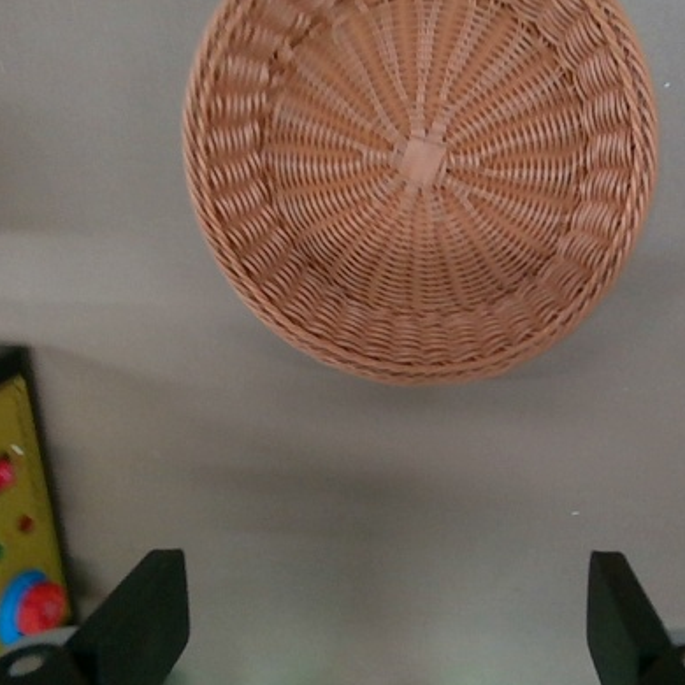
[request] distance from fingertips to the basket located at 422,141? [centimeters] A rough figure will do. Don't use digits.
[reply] thirty-five centimetres
